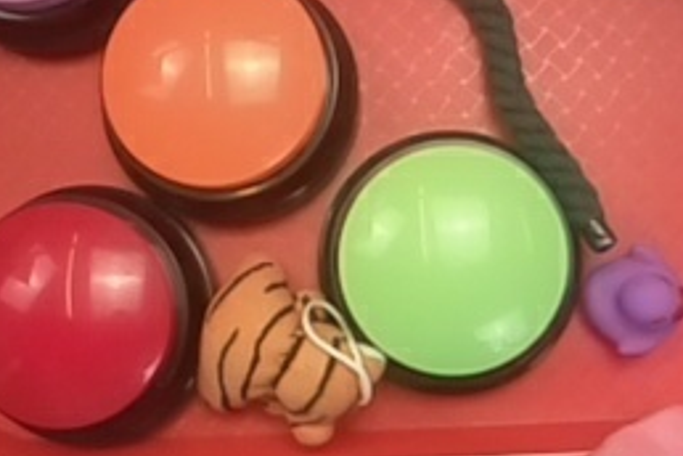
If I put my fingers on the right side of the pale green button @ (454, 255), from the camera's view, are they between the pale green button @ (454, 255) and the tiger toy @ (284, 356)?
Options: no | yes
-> no
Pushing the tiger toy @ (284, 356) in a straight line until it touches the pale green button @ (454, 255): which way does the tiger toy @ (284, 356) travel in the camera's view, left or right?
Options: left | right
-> right
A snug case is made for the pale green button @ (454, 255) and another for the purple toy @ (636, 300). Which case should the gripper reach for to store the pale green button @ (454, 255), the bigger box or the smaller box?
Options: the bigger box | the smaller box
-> the bigger box
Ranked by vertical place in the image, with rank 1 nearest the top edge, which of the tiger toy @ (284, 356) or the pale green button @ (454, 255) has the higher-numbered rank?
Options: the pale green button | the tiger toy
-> the tiger toy
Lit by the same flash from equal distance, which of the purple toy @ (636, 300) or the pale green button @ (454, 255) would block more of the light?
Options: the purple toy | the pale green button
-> the pale green button
